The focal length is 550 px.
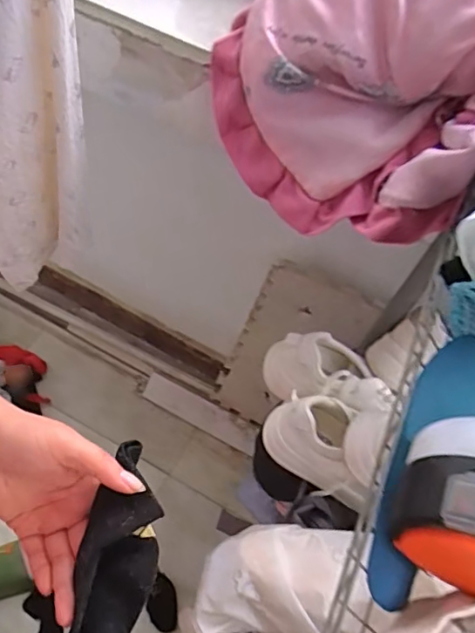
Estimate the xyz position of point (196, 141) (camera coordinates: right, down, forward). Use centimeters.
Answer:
(-6.1, -22.7, 75.4)

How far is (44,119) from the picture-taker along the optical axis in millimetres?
625

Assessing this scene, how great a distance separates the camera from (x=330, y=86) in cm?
59.2

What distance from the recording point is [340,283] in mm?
952

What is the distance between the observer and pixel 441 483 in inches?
14.91

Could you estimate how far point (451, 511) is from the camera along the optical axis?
36.1 cm

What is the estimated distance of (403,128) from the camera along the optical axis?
23.16 inches

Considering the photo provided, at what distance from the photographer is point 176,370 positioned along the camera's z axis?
4.643ft

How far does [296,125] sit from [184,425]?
3.139ft

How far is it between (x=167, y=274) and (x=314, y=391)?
694 mm

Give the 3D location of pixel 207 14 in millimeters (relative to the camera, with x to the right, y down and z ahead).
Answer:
(-40, -331, 649)

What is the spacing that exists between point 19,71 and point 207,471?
3.455ft

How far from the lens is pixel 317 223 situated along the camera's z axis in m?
0.624

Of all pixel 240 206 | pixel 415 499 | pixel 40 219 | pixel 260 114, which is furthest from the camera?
pixel 240 206

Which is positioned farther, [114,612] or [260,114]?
[260,114]

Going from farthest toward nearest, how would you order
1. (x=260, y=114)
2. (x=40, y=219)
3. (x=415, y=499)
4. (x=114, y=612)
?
1. (x=40, y=219)
2. (x=260, y=114)
3. (x=415, y=499)
4. (x=114, y=612)

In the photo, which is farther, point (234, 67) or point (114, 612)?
point (234, 67)

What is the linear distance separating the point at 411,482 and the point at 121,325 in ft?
3.663

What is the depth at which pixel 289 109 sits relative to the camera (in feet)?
1.994

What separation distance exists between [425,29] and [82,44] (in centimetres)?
38.4

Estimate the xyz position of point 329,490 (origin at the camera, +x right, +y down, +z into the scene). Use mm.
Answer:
(109, 220, 695)

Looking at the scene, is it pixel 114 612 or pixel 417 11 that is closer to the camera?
pixel 114 612

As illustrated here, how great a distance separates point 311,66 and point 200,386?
3.076 feet
